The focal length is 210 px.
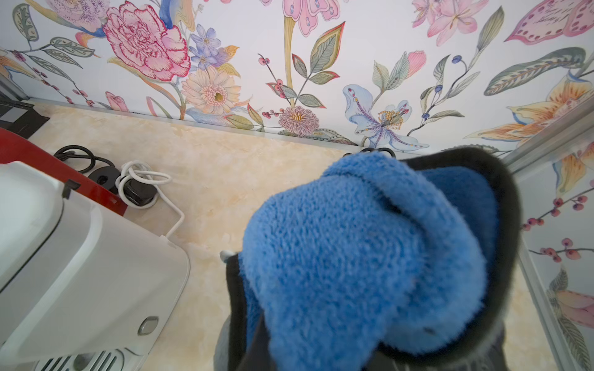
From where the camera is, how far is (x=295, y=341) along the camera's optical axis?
5.6 centimetres

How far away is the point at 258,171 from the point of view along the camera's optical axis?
437 mm

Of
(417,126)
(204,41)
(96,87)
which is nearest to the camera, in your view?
(204,41)

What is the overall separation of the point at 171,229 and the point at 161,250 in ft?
0.355

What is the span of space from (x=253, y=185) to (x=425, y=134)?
1.231ft

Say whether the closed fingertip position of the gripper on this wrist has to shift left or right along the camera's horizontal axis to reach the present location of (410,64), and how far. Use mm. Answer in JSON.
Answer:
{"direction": "right", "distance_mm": 193}

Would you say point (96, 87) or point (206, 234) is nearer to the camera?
point (206, 234)

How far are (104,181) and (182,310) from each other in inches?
11.03

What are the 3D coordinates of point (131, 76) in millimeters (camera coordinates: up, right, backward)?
(198, -332, -436)

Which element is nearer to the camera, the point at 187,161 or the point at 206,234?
the point at 206,234

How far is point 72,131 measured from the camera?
477 millimetres

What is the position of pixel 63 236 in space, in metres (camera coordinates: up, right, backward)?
(-0.038, -0.157, -0.143)

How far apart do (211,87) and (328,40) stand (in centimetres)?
24.6

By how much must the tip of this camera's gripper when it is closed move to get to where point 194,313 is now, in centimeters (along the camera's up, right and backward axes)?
(-13.6, -14.3, -21.2)

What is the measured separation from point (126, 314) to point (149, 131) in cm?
38.0

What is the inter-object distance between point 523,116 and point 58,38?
87.5cm

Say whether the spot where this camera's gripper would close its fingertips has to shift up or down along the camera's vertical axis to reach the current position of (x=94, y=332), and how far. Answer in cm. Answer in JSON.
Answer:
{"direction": "down", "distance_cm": 8.1}

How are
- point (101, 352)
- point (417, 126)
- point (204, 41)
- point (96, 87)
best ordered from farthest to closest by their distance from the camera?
point (96, 87)
point (417, 126)
point (204, 41)
point (101, 352)

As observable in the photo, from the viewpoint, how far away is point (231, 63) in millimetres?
379

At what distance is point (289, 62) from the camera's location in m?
0.360

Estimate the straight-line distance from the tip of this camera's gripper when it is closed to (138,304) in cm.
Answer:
23.2

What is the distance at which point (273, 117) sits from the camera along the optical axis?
0.465 m

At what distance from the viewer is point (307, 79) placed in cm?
38.1

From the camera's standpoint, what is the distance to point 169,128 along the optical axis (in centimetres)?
48.3

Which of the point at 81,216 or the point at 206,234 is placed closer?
the point at 81,216

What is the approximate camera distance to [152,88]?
1.495ft

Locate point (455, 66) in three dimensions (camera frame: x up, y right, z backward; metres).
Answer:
(0.164, 0.261, -0.328)
